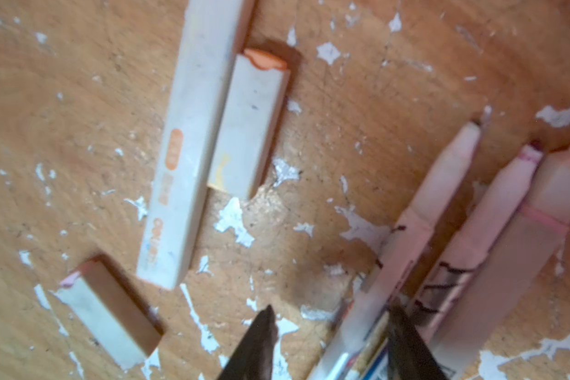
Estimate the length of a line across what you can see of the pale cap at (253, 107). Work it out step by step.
True size ≈ 3.8 cm
Opposite edges: (232, 195), (267, 52)
Apparent size = sqrt((267 - 232)^2 + (195 - 52)^2) = 147 px
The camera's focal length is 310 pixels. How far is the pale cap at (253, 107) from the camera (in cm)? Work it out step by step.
Distance = focal length * true size / apparent size = 310 * 3.8 / 147 = 8.0 cm
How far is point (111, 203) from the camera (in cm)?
10.4
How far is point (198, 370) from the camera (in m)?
0.120
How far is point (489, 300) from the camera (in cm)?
8.9
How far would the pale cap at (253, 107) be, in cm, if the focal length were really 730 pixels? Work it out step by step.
Distance = focal length * true size / apparent size = 730 * 3.8 / 147 = 18.9 cm
